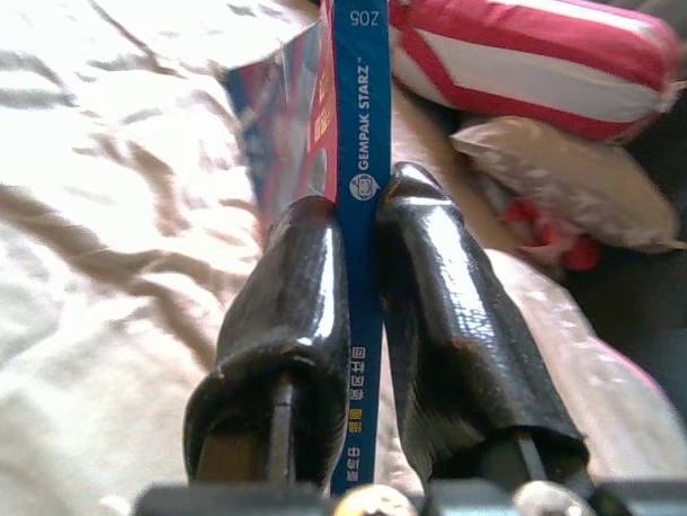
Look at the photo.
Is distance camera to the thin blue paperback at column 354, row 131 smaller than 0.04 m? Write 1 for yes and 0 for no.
0
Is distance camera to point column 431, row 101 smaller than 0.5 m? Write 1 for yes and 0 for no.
0
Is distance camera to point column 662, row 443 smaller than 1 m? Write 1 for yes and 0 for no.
1
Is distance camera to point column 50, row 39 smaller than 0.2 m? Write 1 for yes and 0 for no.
0
